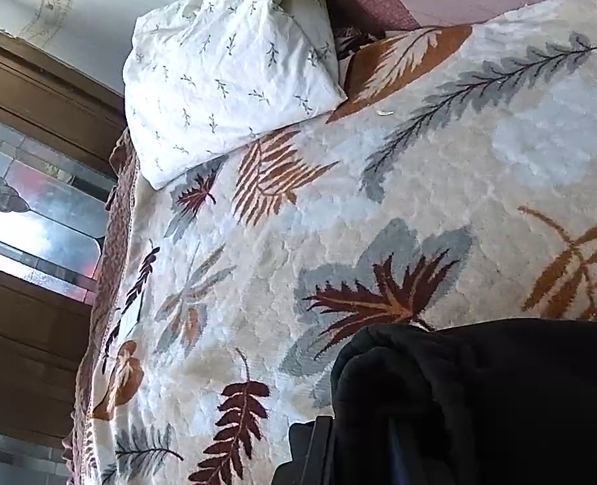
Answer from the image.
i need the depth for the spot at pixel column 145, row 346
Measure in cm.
Roughly 50.3 centimetres.
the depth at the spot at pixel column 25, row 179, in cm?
Roughly 93.2 centimetres.
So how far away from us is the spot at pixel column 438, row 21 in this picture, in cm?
Roughly 37.9 centimetres.
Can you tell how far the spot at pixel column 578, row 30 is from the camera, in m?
Roughly 0.250 metres.
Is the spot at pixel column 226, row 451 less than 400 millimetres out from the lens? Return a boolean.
True
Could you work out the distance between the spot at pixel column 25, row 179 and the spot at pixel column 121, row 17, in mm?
Roughly 493 millimetres.
